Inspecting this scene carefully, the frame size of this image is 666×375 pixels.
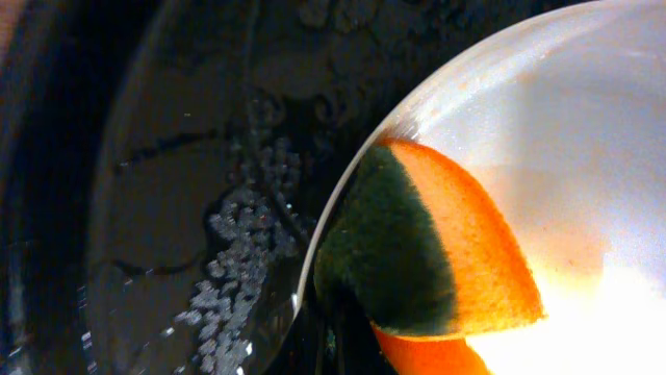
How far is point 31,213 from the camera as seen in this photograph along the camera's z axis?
0.292ft

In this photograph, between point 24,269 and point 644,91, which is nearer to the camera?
point 24,269

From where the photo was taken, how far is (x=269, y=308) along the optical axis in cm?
11.4

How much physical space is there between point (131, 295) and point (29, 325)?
25 millimetres

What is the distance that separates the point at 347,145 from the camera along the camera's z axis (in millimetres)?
108

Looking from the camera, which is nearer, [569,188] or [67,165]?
[67,165]

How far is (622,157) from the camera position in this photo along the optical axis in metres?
0.12

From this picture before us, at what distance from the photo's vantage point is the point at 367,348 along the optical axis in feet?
0.20

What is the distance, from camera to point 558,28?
0.11 meters

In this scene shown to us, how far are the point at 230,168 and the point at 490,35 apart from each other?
93mm

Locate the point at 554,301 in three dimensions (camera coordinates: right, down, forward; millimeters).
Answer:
(81, 42, 124)

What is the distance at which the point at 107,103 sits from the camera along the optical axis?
0.310 ft

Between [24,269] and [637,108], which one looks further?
[637,108]

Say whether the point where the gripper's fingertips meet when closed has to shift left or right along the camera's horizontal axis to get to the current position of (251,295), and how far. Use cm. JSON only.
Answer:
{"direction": "left", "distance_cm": 2.7}

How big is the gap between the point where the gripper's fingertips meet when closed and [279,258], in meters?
0.03

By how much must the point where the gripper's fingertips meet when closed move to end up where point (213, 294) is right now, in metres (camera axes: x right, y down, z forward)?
(-0.039, 0.001, 0.016)

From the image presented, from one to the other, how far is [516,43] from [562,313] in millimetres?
98

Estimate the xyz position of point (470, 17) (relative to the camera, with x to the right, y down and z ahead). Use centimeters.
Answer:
(4.4, -5.5, 10.7)

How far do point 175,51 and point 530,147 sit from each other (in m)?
0.12

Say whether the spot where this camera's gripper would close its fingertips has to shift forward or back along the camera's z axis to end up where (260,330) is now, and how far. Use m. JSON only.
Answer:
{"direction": "forward", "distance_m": 0.020}

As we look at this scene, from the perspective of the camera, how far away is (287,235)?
0.11m

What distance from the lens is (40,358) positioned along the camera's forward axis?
0.10 metres

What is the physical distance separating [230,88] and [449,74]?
2.71 inches

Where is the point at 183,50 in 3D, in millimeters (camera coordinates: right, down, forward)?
(-44, -40, 98)

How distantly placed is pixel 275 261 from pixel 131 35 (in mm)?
78
